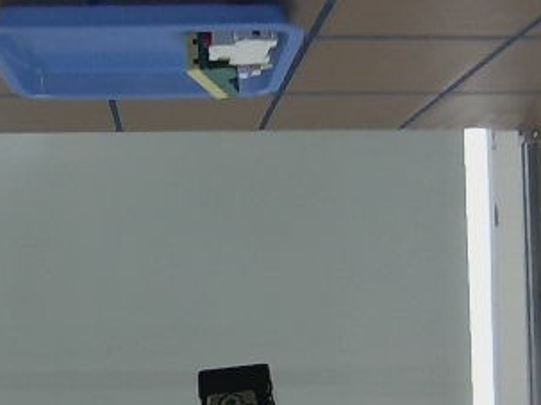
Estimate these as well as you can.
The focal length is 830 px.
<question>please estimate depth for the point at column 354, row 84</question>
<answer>Approx. 1.17 metres</answer>
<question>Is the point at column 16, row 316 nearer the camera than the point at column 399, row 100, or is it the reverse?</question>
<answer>The point at column 399, row 100</answer>
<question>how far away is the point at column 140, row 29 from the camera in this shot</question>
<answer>Approx. 0.83 metres</answer>
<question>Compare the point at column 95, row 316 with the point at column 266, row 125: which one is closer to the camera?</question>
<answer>The point at column 266, row 125</answer>
